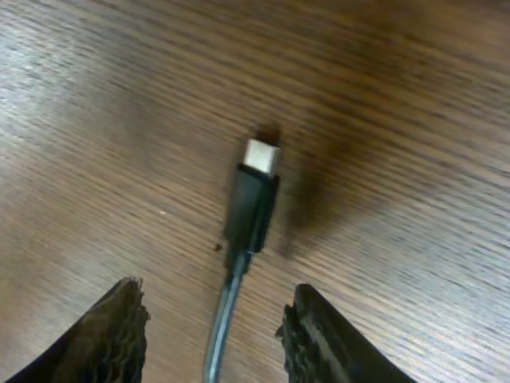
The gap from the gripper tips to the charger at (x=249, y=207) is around 22mm.
